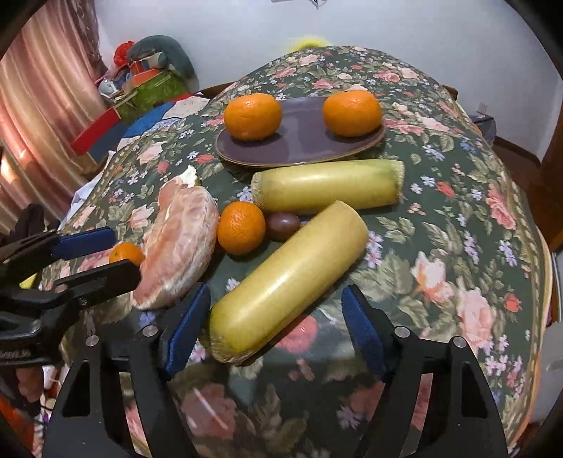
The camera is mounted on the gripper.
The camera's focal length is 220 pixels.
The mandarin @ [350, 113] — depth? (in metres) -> 0.176 metres
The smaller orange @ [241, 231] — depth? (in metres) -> 0.138 metres
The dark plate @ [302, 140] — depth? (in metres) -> 0.221 metres
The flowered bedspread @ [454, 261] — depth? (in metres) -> 0.116 metres
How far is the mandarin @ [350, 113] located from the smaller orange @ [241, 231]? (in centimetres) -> 15.1 centimetres
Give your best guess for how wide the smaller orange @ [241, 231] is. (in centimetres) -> 3.1 centimetres
